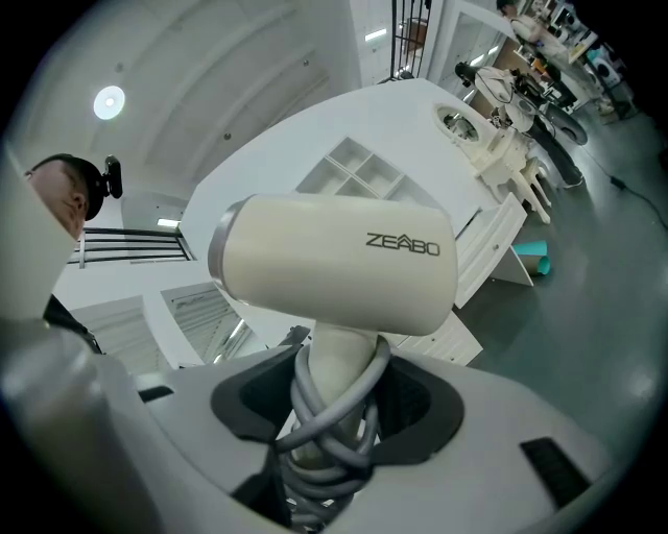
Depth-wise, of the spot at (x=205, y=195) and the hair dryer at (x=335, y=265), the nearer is the hair dryer at (x=335, y=265).
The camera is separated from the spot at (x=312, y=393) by 7cm.
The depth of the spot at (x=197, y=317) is 211cm.
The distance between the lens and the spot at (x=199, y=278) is 172cm.
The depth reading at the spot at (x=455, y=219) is 93cm.
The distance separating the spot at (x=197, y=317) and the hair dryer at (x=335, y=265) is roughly 325cm.
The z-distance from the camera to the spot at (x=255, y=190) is 163cm.
